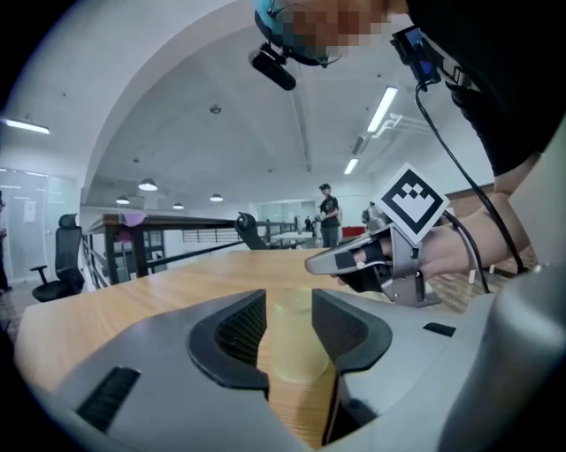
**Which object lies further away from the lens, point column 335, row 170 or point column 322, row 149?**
point column 335, row 170

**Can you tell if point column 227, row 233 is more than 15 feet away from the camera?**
Yes

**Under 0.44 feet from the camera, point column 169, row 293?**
No

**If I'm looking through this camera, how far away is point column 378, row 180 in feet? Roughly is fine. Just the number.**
17

